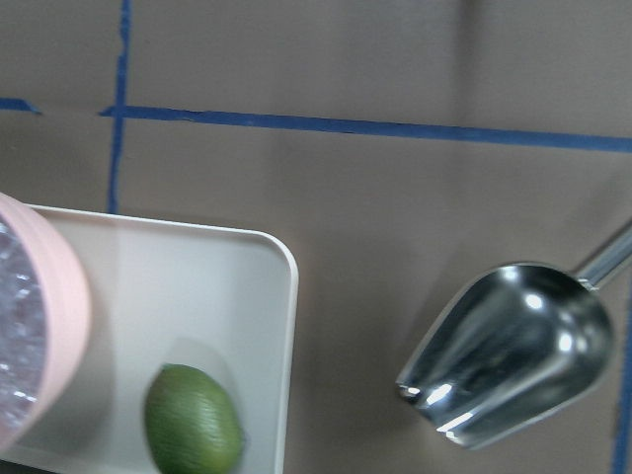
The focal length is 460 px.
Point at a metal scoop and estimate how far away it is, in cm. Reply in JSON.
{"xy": [518, 345], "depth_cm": 30.6}
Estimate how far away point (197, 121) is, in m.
0.369
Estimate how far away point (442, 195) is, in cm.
33.8
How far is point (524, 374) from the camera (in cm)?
30.6
